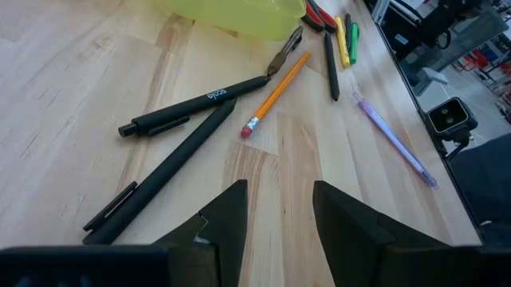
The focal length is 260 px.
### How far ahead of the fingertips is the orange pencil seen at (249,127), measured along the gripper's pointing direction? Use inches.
3.6 inches forward.

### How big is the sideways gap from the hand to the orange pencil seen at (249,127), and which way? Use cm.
1.7 centimeters to the left to line up with the orange pencil seen at (249,127).

